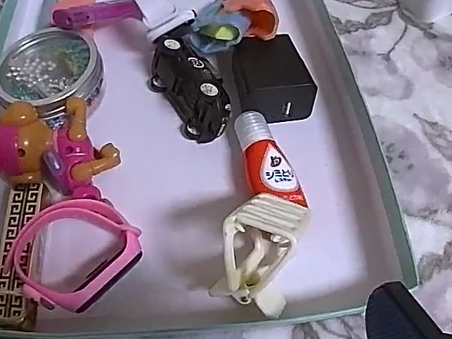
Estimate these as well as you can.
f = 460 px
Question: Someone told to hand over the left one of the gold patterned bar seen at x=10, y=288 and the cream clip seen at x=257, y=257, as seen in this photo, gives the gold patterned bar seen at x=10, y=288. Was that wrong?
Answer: no

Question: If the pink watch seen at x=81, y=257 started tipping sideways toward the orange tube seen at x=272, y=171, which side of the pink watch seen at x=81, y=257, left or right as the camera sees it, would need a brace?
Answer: right

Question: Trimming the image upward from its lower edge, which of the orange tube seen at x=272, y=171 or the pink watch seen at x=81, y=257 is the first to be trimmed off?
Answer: the pink watch

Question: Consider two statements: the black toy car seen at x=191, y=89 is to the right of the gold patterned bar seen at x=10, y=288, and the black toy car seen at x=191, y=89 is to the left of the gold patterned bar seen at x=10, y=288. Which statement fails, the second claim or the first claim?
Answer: the second claim

